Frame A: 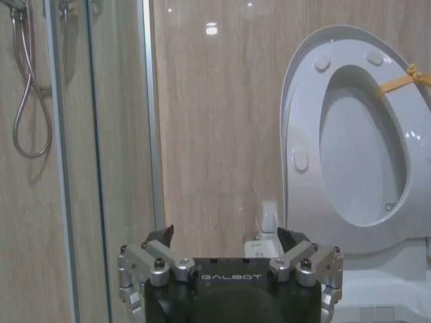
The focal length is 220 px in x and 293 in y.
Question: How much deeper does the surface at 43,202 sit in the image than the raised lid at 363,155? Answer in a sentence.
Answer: The surface at 43,202 is more remote from the camera than the raised lid at 363,155 by 12.0 inches.

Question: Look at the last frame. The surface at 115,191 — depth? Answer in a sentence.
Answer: The depth at the surface at 115,191 is 21.0 inches.

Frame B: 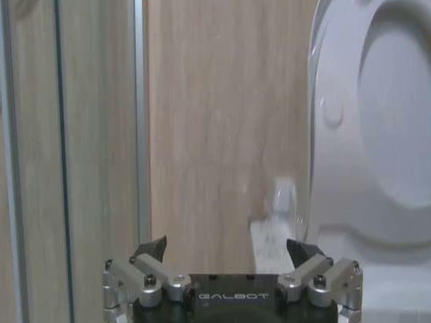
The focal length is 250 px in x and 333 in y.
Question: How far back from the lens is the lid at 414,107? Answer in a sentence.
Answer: The estimated depth of the lid at 414,107 from the camera is 20.0 inches.

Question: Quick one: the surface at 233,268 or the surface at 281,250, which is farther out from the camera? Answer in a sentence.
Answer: Of the surface at 281,250 and the surface at 233,268, the more distant from the viewpoint is the surface at 233,268.

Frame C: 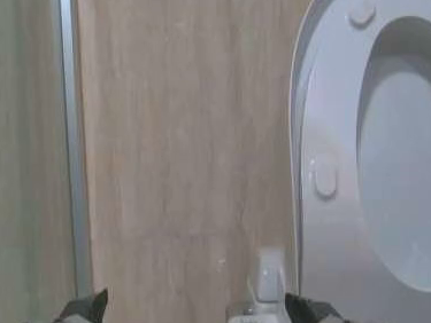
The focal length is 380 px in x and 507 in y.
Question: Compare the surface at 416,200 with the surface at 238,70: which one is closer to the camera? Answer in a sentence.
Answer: Between the surface at 238,70 and the surface at 416,200, the nearer to the camera turns out to be the surface at 416,200.

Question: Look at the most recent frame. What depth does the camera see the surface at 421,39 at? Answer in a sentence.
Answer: The z-distance from the camera to the surface at 421,39 is 24.3 inches.

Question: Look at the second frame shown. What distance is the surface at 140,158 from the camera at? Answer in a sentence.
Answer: In camera coordinates, the surface at 140,158 has a depth of 29.0 inches.

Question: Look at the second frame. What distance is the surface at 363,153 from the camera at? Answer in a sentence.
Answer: The picture puts the surface at 363,153 at a depth of 16.8 inches.

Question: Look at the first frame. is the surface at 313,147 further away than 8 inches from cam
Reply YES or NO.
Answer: YES

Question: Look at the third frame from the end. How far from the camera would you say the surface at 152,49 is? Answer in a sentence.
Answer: The estimated depth of the surface at 152,49 from the camera is 31.6 inches.

